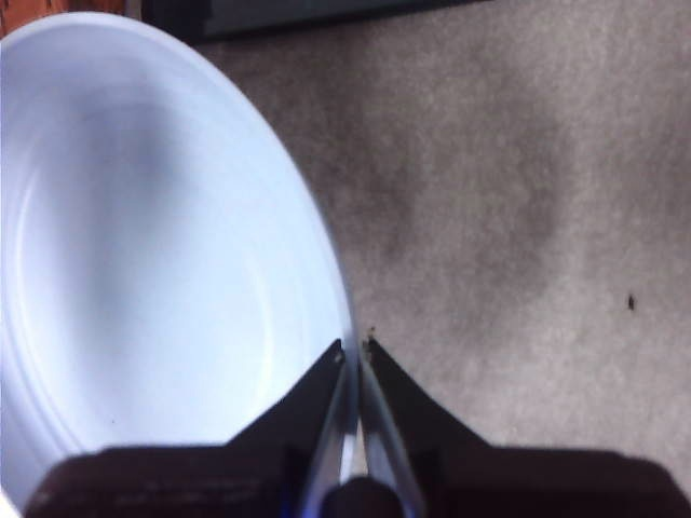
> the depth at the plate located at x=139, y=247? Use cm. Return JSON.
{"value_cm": 18.7}
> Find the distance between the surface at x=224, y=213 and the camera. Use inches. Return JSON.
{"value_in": 6.6}
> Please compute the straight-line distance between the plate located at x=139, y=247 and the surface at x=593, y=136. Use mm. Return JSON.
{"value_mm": 181}
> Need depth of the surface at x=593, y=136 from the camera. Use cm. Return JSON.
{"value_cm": 19.1}
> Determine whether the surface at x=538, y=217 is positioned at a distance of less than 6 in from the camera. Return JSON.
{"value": false}
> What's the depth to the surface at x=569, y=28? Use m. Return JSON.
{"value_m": 0.196}
